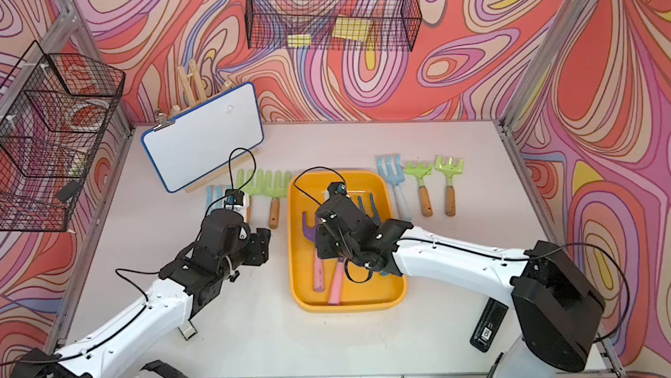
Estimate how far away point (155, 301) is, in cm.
54.4
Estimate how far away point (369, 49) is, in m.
1.09
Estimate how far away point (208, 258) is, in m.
0.65
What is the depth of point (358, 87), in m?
1.18
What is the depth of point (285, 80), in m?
1.16
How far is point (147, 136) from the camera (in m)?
0.88
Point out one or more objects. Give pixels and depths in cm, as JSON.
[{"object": "small grey clip device", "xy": [187, 329], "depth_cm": 82.1}, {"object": "wooden utensils behind whiteboard", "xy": [189, 88], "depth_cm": 90.7}, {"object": "yellow sponge in basket", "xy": [357, 29], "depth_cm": 91.4}, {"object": "blue framed whiteboard", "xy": [228, 122], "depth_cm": 92.3}]
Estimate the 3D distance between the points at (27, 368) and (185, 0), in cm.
82.2
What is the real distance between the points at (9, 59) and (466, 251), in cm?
86.8
